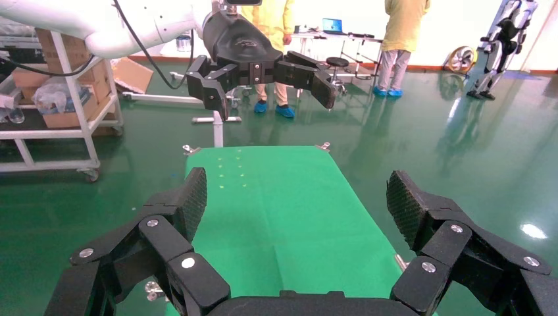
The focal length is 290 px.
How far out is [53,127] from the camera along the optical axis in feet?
5.830

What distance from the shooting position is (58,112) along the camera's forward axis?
5.709 ft

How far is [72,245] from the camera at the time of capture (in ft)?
4.873

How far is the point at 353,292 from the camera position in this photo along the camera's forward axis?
0.662 metres

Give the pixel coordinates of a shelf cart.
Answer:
(60,99)
